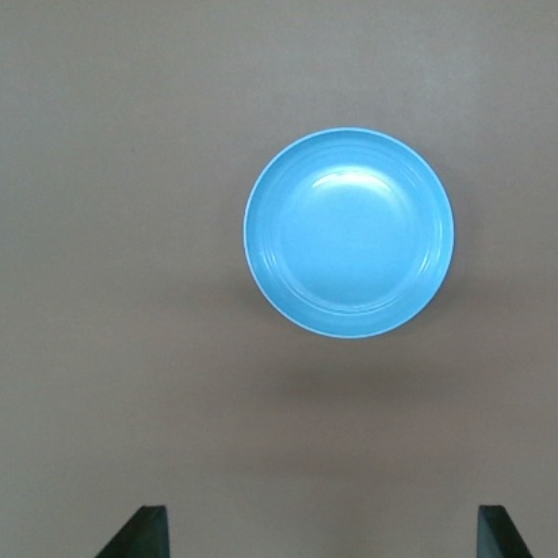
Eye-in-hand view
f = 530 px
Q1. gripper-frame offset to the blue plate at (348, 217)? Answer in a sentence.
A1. Move 0.1 centimetres to the right, 12.9 centimetres up and 35.5 centimetres forward.

